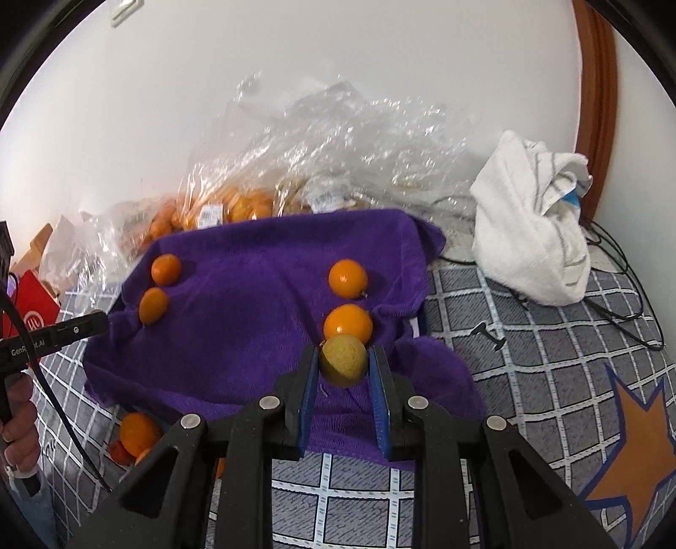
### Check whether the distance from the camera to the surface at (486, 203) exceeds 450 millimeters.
Nope

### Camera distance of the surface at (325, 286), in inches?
9.2 inches

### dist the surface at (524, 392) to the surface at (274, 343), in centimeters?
19.3 centimeters

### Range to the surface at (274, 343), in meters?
0.199 meters

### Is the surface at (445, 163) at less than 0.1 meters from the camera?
Nope

